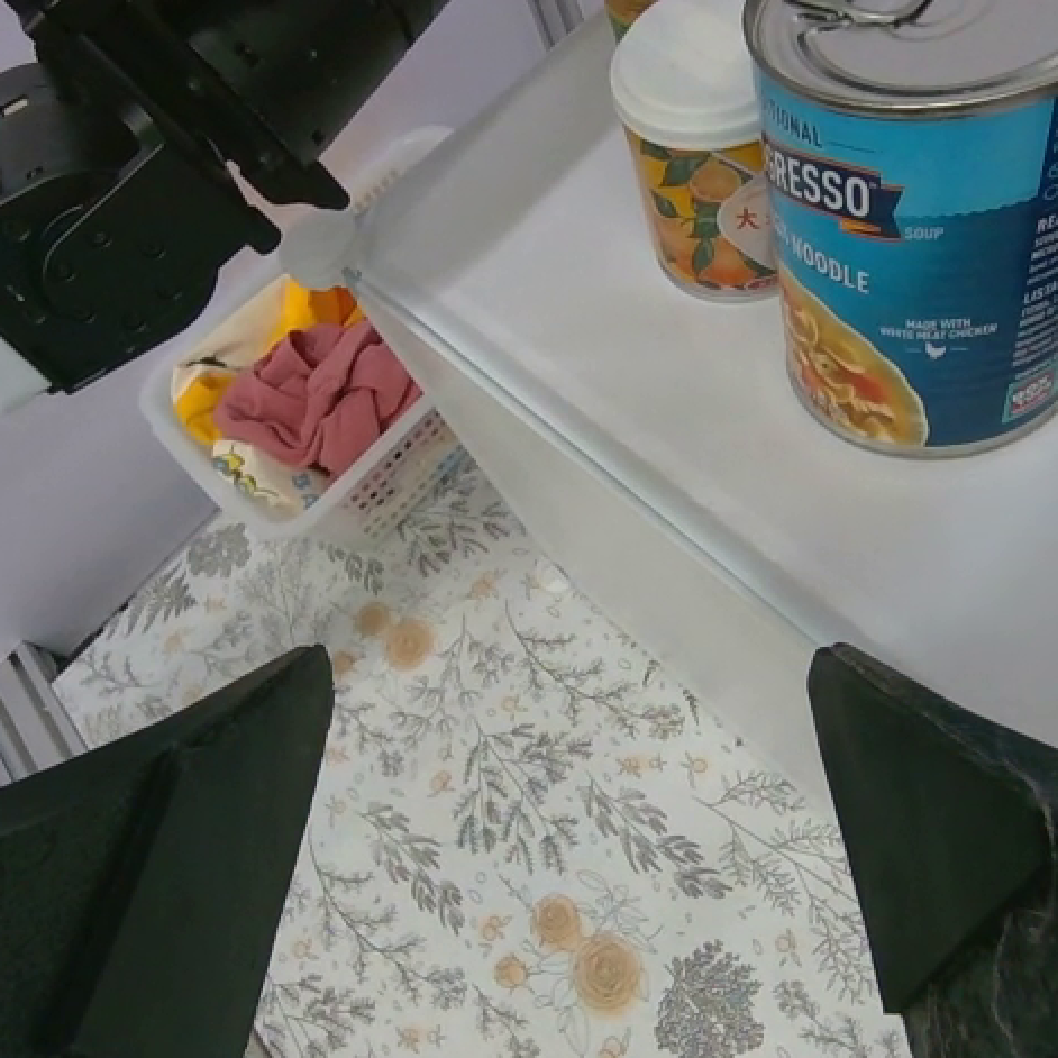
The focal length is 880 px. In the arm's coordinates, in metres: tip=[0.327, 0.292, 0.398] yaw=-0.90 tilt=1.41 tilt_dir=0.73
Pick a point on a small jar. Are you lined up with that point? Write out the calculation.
Small jar: pixel (686, 99)
Spot straight below the gripper: (809, 932)
Gap right in the image ≈ 0.026 m, ignoring height (the point only appears left of the landing spot because of the viewpoint)
Gap up in the image ≈ 0.167 m
Image right, in the arm's axes = (cos(yaw), sin(yaw)) = (cos(-0.90), sin(-0.90)) = (0.622, -0.783)
Image up, in the arm's axes = (-sin(yaw), cos(yaw)) = (0.783, 0.622)
Move = gap right × image right + gap up × image up = 0.026 × (0.622, -0.783) + 0.167 × (0.783, 0.622) = (0.147, 0.084) m
New position = tip + move = (0.327, 0.292) + (0.147, 0.084) = (0.474, 0.376) m
Distance to move = √(0.147² + 0.084²) = 0.169 m
Lined up (within 0.02 m)? 0.169 ≥ 0.02, so no
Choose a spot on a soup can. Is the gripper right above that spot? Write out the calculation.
Soup can: pixel (955, 140)
Spot straight below the gripper: (809, 932)
Gap right in the image ≈ 0.079 m
Gap up in the image ≈ 0.089 m
Image right, in the arm's axes = (cos(yaw), sin(yaw)) = (cos(-0.90), sin(-0.90)) = (0.622, -0.783)
Image up, in the arm's axes = (-sin(yaw), cos(yaw)) = (0.783, 0.622)
Move = gap right × image right + gap up × image up = 0.079 × (0.622, -0.783) + 0.089 × (0.783, 0.622) = (0.119, -0.006) m
New position = tip + move = (0.327, 0.292) + (0.119, -0.006) = (0.446, 0.286) m
Distance to move = √(0.119² + (-0.006)²) = 0.119 m
Lined up (within 0.02 m)? 0.119 ≥ 0.02, so no
